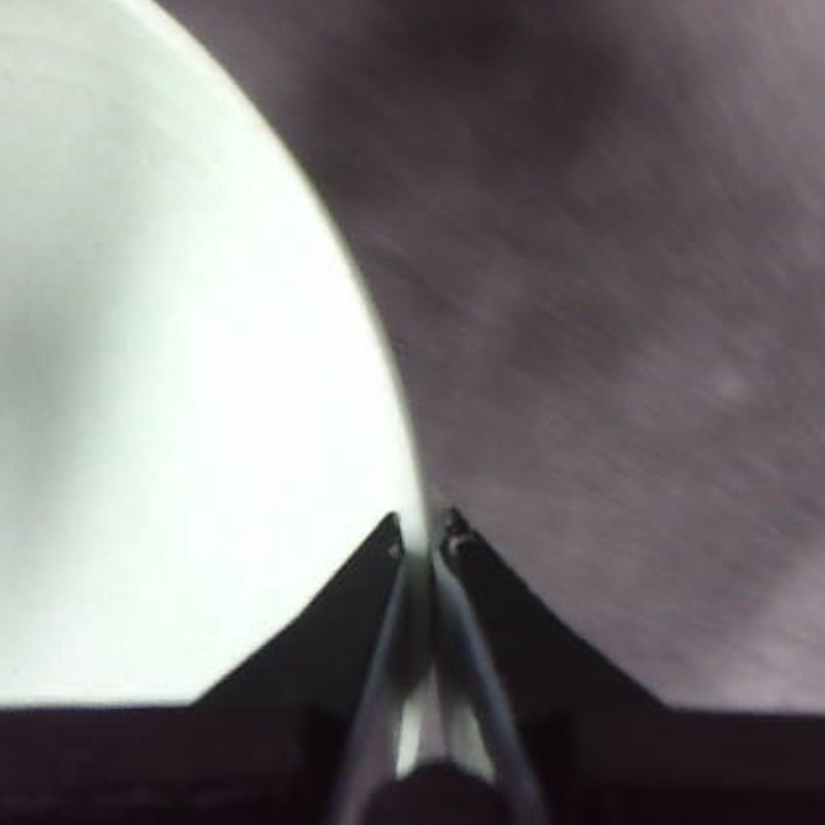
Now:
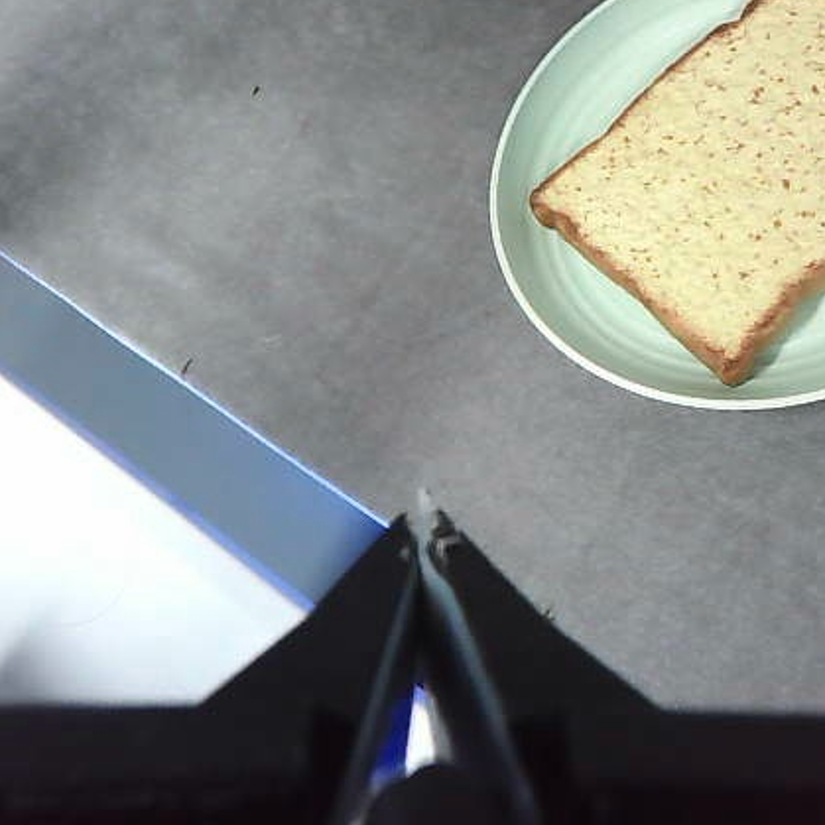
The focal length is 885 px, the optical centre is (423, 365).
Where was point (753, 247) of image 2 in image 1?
out of view
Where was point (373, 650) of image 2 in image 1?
on the gripper
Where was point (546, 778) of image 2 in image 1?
on the gripper
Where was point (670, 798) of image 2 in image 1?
on the gripper
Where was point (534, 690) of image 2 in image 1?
on the gripper
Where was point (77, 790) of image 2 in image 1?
on the gripper
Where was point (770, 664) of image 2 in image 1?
out of view
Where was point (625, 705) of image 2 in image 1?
on the gripper
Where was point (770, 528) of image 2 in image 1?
out of view
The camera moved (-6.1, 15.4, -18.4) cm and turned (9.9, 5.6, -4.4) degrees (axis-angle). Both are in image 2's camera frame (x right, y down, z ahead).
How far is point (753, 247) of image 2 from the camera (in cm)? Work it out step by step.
Same point in image 1: out of view, so can't triangulate
Estimated depth ≈ 33.2 cm
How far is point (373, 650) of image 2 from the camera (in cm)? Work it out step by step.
Same point in image 1: it moves with the camera, so can't triangulate
Estimated depth ≈ 8.9 cm
